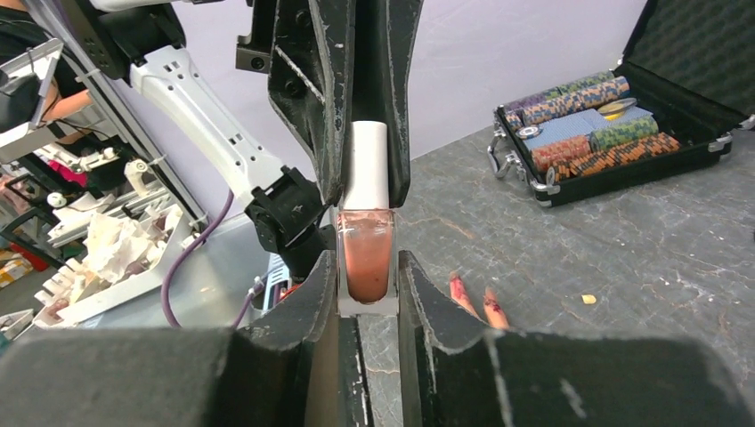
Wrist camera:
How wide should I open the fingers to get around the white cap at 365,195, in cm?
1.4 cm wide.
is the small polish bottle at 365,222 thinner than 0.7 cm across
no
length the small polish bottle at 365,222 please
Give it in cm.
Somewhere around 6.1 cm.
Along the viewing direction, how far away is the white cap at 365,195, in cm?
Somewhere near 12.8 cm.
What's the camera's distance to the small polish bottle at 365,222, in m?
I'd say 0.123 m.
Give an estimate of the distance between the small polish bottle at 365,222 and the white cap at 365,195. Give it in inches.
Approximately 0.4 in.
